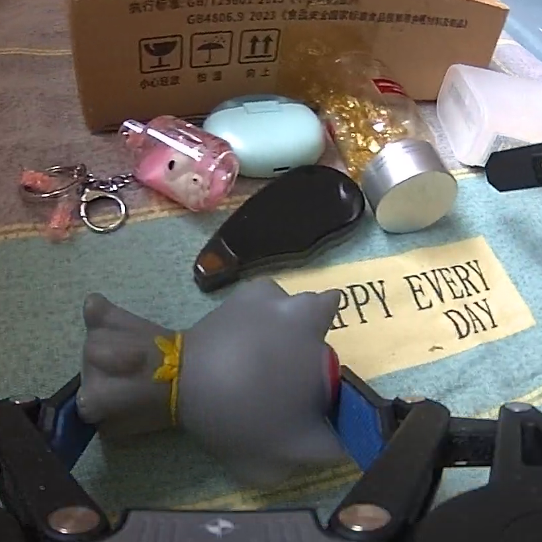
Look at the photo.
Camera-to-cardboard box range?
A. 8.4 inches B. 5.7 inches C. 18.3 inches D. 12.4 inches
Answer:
A. 8.4 inches
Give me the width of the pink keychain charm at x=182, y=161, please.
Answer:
1.3 inches
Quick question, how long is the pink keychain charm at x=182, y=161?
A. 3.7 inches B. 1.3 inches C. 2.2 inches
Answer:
C. 2.2 inches
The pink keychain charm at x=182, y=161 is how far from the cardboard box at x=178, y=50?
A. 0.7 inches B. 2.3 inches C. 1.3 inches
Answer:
B. 2.3 inches
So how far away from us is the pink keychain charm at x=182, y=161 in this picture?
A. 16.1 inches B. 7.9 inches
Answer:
B. 7.9 inches
